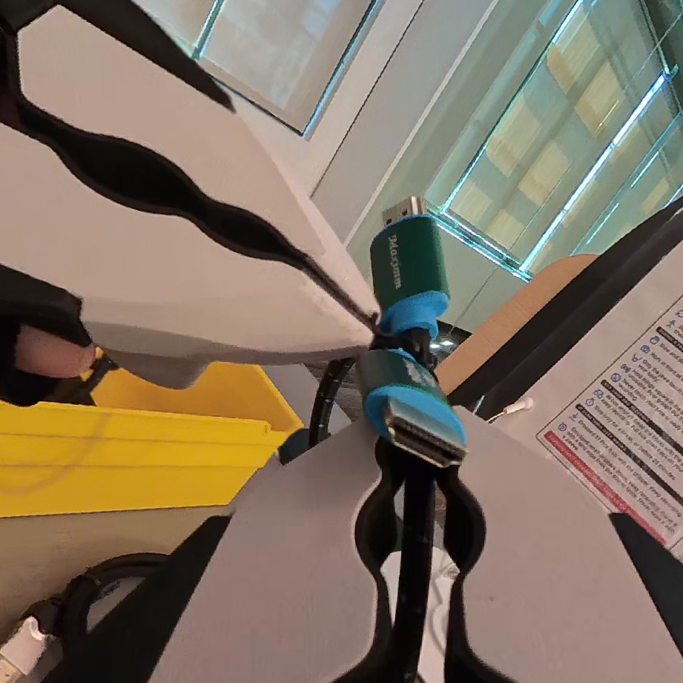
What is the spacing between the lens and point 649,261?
17.97 inches

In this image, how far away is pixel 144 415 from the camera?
1.248 feet

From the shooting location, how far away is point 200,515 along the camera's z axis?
0.481 meters

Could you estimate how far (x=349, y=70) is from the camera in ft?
11.466

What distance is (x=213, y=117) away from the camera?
0.477 feet

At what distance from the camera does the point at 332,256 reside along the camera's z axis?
136mm

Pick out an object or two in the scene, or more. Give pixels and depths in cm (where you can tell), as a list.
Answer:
- like plug (413, 419): 9.9 cm
- black cable (413, 584)

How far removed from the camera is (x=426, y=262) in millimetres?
149
